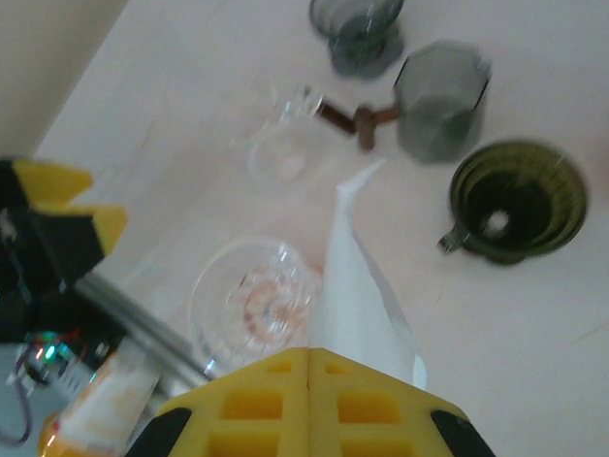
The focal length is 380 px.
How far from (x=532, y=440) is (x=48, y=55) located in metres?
0.869

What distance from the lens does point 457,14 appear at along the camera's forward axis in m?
0.462

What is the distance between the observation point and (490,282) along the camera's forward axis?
1.256 feet

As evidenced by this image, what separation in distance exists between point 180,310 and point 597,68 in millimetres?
546

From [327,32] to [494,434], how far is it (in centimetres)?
45.3

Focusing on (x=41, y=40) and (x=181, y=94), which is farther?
(x=41, y=40)

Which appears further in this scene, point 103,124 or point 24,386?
point 103,124

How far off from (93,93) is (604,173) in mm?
713

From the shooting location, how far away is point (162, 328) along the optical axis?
483mm

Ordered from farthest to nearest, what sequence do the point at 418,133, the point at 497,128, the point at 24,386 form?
the point at 24,386, the point at 497,128, the point at 418,133

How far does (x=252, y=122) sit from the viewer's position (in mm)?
515

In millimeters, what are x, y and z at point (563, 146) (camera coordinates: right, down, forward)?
(269, -85, 392)

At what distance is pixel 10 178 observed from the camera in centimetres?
32.0

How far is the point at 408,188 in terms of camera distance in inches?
16.94

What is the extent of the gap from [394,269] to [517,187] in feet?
0.475

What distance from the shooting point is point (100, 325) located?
0.501 m

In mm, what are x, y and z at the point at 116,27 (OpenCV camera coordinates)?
(-320, -342, 645)

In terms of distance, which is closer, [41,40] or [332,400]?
[332,400]

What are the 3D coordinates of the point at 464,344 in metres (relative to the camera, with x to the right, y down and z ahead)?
(0.160, 0.116, 0.376)

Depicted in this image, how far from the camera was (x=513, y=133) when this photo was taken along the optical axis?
41.0 cm

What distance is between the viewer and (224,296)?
44.7 cm

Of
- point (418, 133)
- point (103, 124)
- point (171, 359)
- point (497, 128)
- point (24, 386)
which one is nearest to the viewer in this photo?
point (418, 133)

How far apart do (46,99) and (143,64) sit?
0.717 ft
